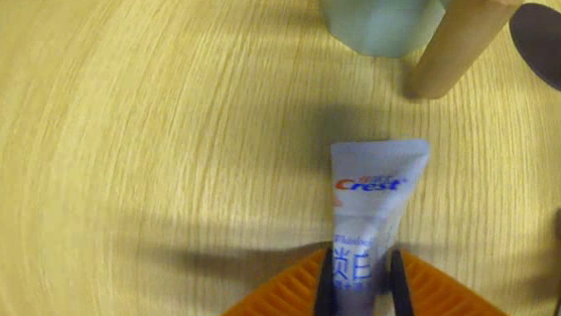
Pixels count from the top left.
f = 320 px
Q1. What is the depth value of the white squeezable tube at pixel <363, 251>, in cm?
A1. About 13.0 centimeters.

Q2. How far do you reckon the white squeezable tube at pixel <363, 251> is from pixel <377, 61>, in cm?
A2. 13.5 centimeters or so.

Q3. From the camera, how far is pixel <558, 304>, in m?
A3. Looks like 0.133 meters.

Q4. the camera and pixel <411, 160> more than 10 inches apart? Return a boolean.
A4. false

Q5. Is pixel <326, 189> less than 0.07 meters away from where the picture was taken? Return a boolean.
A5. false

